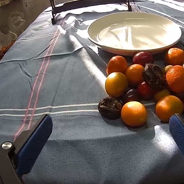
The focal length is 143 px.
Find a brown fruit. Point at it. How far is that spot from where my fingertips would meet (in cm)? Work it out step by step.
Where the fingertips would meet: at (110, 113), depth: about 13.1 cm
Brown fruit: at (110, 108), depth: about 19.8 cm
Forward = object depth - fingertip depth = 19.8 - 13.1 = 6.7 cm
Right of the fingertips: about 0.0 cm
Down from the fingertips: about 1.1 cm
Distance = sqrt(forward^2 + right^2 + down^2) = sqrt(6.7^2 + 0.0^2 + 1.1^2) = 6.8 cm
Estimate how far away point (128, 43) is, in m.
0.35
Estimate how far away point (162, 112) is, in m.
0.17
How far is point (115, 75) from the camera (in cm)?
22.0
